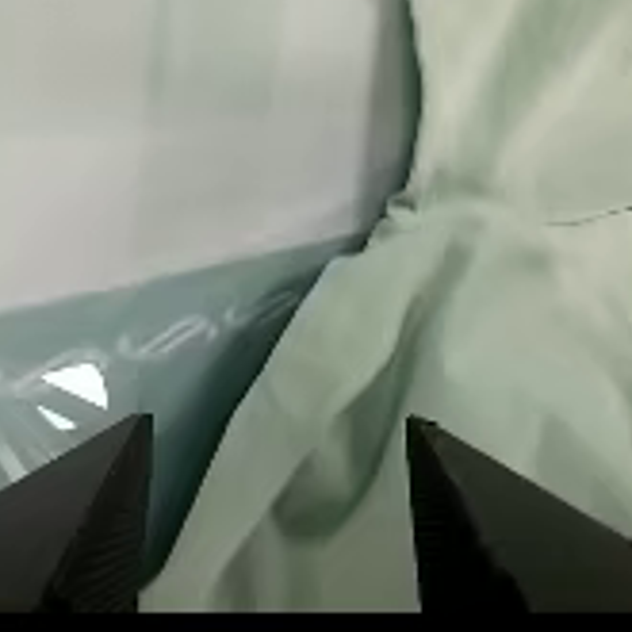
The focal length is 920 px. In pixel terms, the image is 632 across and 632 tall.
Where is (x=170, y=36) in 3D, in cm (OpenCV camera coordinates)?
(-3.5, -6.7, 21.7)

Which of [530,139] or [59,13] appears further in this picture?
[530,139]

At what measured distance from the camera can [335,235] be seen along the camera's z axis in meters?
0.29

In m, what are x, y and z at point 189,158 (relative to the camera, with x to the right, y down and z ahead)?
(-0.033, -0.040, 0.236)

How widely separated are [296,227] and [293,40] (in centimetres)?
5.6

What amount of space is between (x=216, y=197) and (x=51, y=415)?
0.237 ft

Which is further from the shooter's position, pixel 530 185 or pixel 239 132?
pixel 530 185

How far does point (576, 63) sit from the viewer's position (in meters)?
0.34

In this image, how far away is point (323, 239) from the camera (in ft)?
0.94

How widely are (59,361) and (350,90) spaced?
4.45 inches

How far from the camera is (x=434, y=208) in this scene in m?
0.32

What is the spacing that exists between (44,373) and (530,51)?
198 mm

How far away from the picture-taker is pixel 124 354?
9.73 inches

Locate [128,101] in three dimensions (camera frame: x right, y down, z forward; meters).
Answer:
(-0.044, -0.051, 0.216)

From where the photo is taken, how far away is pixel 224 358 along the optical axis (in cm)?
27.5

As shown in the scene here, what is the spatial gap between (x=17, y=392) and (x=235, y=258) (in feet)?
0.23

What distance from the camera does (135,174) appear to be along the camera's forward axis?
22.6 cm

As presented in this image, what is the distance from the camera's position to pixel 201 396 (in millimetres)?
275

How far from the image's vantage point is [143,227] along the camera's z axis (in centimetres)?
23.5

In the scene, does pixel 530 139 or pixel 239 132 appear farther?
pixel 530 139

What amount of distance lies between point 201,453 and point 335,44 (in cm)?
12.9
